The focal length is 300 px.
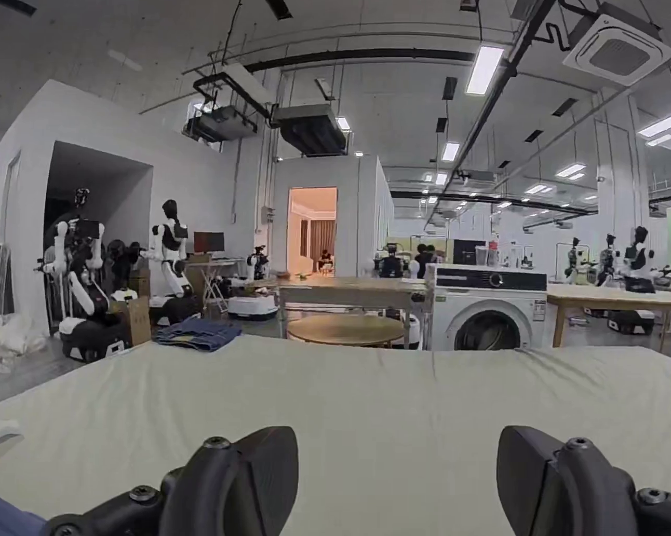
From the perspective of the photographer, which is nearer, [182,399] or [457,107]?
[182,399]

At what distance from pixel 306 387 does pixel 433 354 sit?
18.15 inches

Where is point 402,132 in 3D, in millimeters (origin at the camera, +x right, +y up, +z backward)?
(1948, 4365, -8652)

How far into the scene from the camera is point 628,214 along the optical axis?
13.320 feet

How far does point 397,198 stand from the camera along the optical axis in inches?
334.45

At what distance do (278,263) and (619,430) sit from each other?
21.851 ft

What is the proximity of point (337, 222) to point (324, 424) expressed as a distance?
6069mm

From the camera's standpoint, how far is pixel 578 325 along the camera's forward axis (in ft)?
10.711

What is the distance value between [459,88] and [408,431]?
25.812 feet

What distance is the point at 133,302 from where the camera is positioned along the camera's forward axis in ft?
8.371

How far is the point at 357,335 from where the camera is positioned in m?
1.639

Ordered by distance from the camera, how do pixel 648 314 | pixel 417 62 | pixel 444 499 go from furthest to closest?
pixel 417 62
pixel 648 314
pixel 444 499

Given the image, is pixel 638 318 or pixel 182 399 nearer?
pixel 182 399

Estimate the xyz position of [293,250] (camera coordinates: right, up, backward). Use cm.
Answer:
(-101.4, 41.8, -715.0)

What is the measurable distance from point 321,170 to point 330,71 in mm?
2405

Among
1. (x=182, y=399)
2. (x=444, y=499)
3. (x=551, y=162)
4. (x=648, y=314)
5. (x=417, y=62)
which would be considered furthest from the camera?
(x=551, y=162)

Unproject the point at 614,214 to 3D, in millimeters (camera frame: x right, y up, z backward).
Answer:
(5716, 1334, -4230)

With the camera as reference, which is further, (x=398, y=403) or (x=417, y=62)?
(x=417, y=62)

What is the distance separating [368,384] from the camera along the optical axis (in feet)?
2.203

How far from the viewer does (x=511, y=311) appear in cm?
122.2

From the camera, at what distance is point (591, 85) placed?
4.101 metres

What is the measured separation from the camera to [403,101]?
23.370ft

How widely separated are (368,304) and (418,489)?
1210 millimetres
